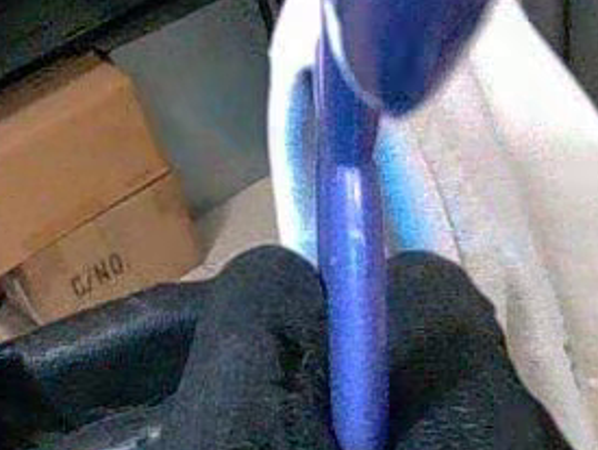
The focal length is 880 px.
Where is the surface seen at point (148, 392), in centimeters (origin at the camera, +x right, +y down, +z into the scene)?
(-2.6, 2.9, 14.9)

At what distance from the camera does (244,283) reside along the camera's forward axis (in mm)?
85

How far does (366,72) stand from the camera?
0.214 ft

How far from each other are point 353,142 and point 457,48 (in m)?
0.011

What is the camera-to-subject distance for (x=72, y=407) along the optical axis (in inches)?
5.73

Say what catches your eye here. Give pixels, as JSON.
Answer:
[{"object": "purple bar", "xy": [355, 253]}]

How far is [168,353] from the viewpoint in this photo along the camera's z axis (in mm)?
149

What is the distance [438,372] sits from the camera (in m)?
0.072

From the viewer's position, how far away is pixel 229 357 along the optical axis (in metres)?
0.071

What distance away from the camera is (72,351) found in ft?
0.477

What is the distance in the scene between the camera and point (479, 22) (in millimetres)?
65

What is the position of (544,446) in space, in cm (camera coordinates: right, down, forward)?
(1.9, 1.7, 6.8)
